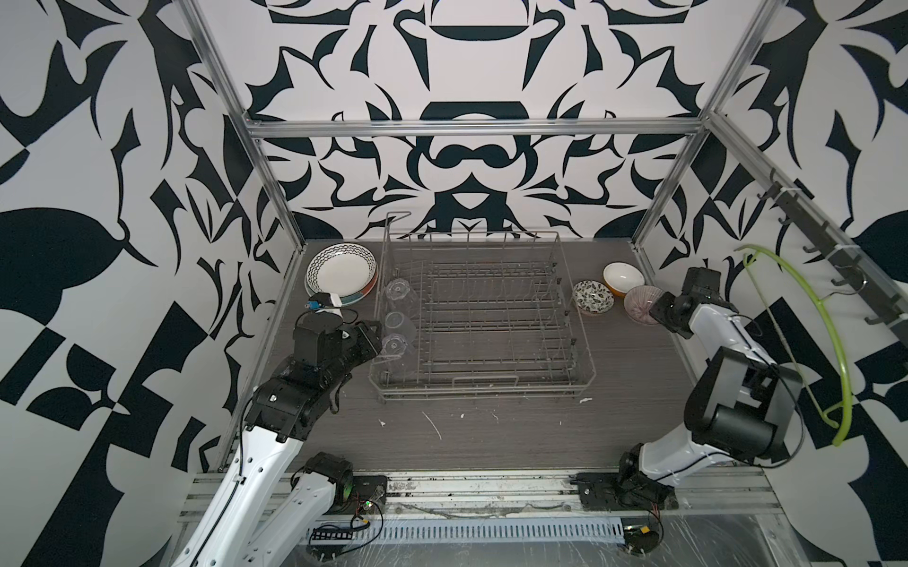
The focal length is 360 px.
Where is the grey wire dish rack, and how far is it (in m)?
(468, 315), 1.000 m
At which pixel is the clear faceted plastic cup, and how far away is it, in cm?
(439, 353), 98.7 cm
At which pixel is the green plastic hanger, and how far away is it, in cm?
(746, 258), 80.0 cm
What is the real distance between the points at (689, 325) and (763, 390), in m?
0.18
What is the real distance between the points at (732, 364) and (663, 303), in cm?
36.8
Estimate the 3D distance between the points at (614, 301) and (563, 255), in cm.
20.3
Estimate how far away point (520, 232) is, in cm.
126.1
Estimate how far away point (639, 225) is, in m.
1.23
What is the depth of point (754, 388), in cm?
49.5
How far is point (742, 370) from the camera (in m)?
0.47
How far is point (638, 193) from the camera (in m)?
1.14
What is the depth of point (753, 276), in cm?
78.8
